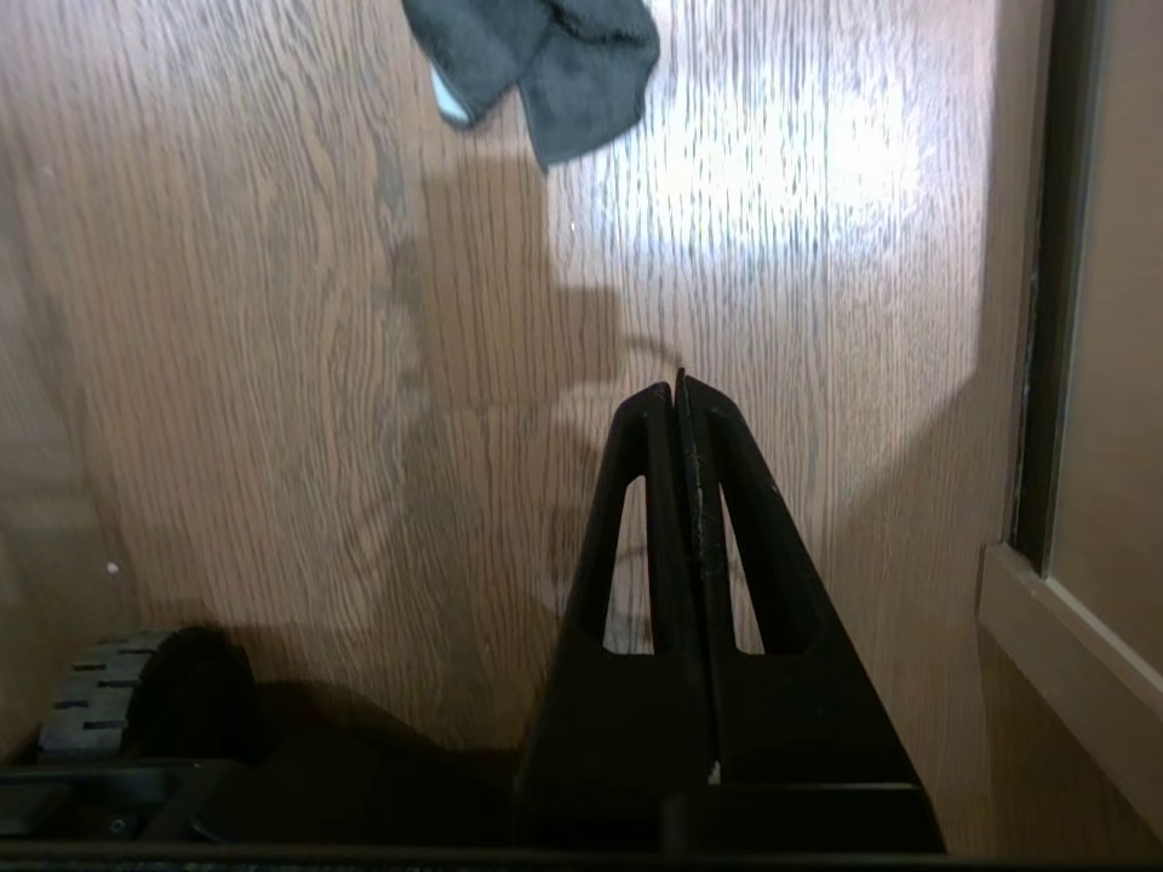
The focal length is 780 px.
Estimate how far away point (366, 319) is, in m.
0.497
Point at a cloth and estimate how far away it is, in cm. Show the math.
Location: (545, 62)
Opposite edges: (433, 85), (648, 85)
Size in the image = 648 - 433 = 215 px
Actual size ≈ 12.3 cm
Depth = focal length × actual size / size in the image = 780 × 12.3 / 215 = 44.6 cm
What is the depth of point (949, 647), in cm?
56.9
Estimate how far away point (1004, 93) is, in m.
0.458
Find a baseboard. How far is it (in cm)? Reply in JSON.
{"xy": [1118, 715], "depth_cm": 38.1}
